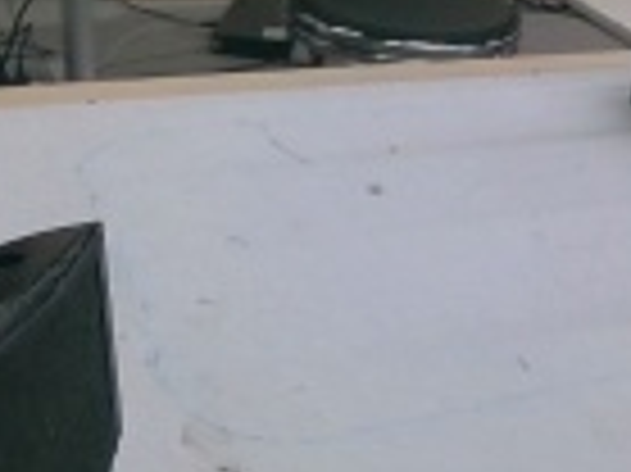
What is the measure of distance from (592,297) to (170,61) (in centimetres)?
203.3

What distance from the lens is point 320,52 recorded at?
1.258 metres

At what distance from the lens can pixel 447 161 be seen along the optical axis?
0.363 m

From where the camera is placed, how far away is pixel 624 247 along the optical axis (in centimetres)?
31.4

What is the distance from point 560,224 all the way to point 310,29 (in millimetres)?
972

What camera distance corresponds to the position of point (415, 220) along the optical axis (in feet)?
1.060

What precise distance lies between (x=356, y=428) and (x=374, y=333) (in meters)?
0.039

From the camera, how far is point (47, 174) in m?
0.338

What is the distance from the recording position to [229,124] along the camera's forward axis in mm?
382

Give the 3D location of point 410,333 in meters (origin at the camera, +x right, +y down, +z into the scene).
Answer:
(0.026, 0.026, 0.267)

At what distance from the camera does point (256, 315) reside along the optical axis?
27.3cm

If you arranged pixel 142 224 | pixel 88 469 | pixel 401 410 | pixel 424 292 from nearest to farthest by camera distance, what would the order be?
pixel 88 469
pixel 401 410
pixel 424 292
pixel 142 224

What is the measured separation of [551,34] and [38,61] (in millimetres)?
1330

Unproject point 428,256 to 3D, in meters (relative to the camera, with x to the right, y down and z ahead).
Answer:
(0.036, 0.006, 0.304)

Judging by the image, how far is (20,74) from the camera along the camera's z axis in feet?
6.611

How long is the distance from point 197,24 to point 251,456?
92.03 inches

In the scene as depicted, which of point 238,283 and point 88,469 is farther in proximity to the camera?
point 238,283

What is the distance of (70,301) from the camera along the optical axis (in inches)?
3.65

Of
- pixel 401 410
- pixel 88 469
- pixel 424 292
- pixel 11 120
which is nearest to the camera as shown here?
pixel 88 469

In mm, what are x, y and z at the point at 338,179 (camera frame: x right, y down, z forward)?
(9, -20, 346)

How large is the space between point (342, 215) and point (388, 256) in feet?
0.094

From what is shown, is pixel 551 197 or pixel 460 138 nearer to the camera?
pixel 551 197

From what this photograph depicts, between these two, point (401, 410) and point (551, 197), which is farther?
point (551, 197)
